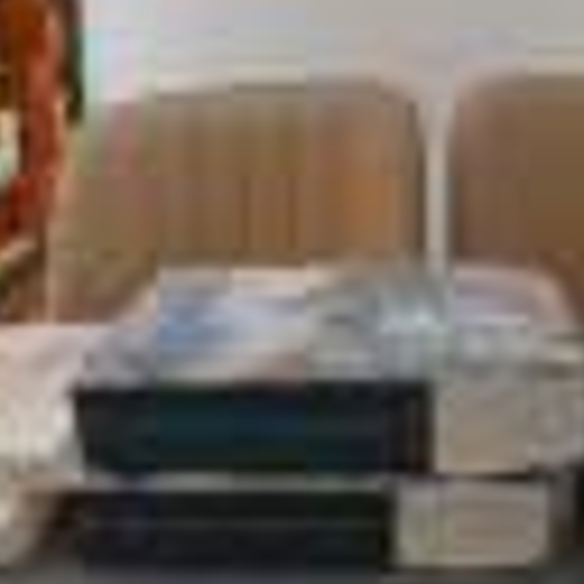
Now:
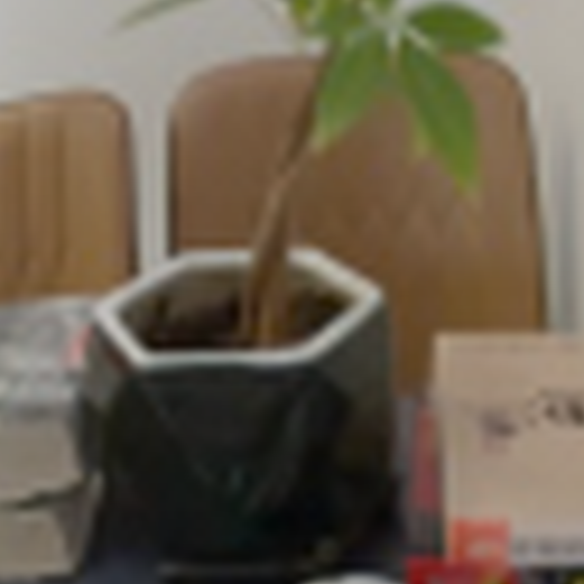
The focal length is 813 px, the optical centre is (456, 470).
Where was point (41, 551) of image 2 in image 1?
[514, 536]
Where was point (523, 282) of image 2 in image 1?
out of view
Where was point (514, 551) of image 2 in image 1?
out of view
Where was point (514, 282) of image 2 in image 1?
out of view
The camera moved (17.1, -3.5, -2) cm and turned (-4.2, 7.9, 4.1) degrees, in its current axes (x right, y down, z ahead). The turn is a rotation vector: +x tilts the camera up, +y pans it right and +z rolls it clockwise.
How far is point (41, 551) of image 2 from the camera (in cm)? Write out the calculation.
In image 1: (514, 536)
Lens distortion: too large to triangulate
Estimated depth ≈ 34.1 cm
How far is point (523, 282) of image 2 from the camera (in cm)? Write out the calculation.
In image 1: out of view, so can't triangulate
Estimated depth ≈ 91.2 cm
